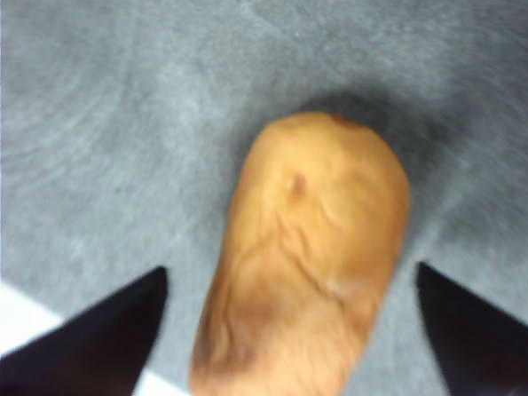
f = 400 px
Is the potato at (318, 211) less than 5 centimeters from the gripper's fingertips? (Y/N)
Y.

